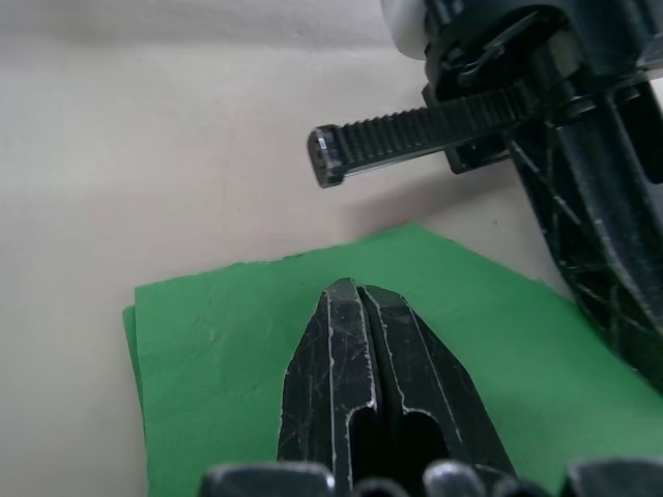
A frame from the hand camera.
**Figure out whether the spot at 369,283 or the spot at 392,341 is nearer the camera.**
spot at 392,341

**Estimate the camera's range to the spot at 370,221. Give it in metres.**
0.124

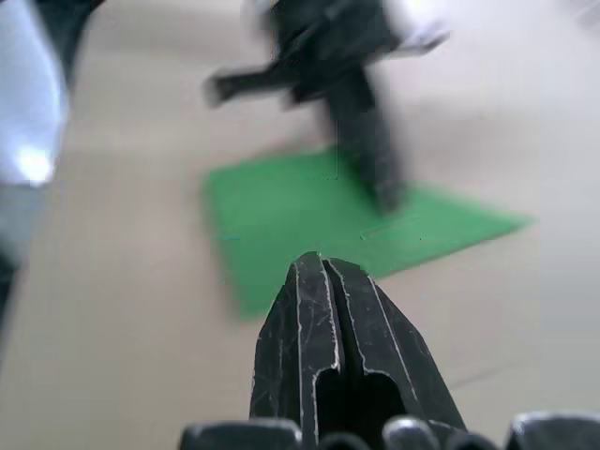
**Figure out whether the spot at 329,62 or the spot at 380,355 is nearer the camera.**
spot at 380,355

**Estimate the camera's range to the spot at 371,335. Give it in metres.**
0.064

